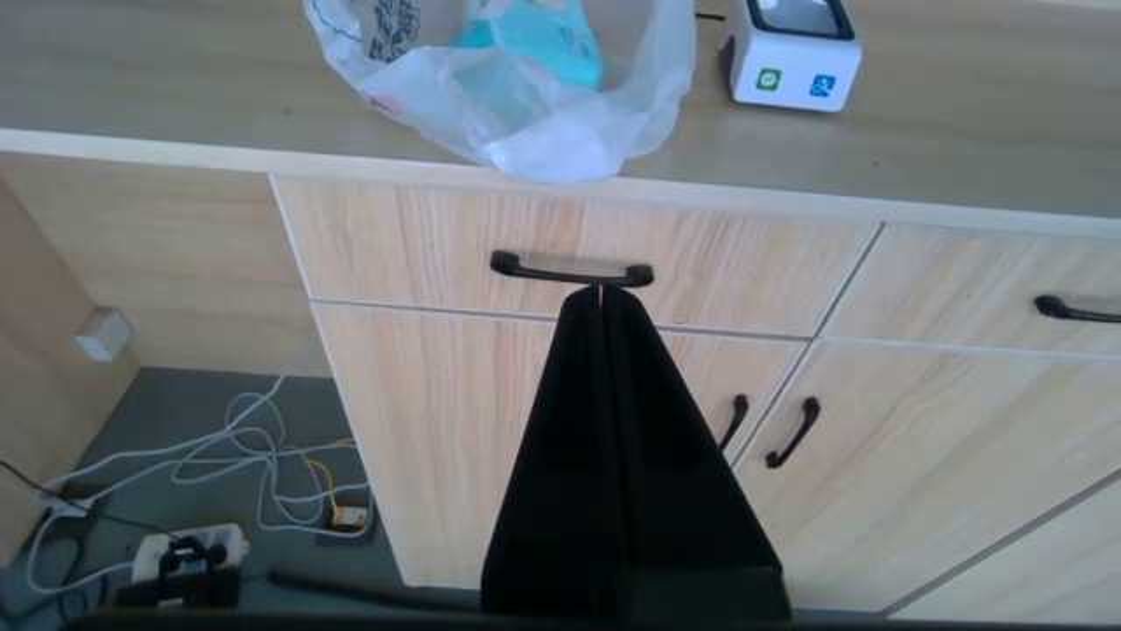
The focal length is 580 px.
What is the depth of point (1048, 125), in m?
0.45
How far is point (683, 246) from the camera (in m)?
0.44
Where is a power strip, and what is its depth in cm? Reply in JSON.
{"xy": [223, 533], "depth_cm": 114.4}
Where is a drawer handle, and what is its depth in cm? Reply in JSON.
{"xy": [515, 270], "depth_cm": 45.5}
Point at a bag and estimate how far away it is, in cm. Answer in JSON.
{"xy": [543, 128], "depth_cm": 30.7}
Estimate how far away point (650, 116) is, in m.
0.34
